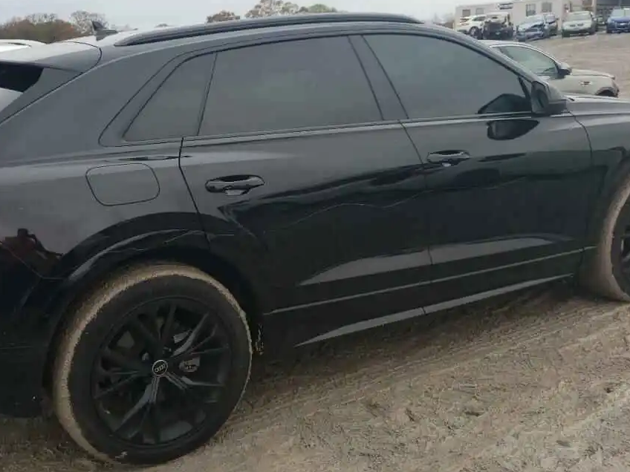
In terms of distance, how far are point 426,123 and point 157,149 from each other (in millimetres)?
1358

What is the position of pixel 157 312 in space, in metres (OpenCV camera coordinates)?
(-0.62, 0.30, 2.95)

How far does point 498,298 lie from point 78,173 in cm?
243

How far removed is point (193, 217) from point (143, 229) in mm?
209

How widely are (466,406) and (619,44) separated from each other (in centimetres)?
3317

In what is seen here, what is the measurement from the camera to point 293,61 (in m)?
3.45

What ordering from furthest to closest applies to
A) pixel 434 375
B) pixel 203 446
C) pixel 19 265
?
pixel 434 375 > pixel 203 446 > pixel 19 265

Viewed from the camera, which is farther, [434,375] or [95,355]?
[434,375]

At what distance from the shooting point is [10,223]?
8.65ft

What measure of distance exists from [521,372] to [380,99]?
1518mm

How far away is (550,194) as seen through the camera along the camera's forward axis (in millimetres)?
4042

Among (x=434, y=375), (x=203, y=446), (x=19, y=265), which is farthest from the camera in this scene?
(x=434, y=375)

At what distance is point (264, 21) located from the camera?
361 centimetres

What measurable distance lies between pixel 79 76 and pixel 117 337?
1047 mm

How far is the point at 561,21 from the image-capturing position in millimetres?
48328

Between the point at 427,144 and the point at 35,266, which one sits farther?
the point at 427,144

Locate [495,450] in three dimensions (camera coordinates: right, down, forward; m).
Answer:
(0.74, 0.88, 3.15)

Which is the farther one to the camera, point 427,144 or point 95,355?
point 427,144

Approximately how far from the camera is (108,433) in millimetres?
2930

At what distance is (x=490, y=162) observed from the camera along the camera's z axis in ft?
12.4

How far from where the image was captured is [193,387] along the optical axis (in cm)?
311

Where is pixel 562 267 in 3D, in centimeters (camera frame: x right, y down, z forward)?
(136, 17, 424)

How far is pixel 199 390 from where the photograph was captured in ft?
10.3
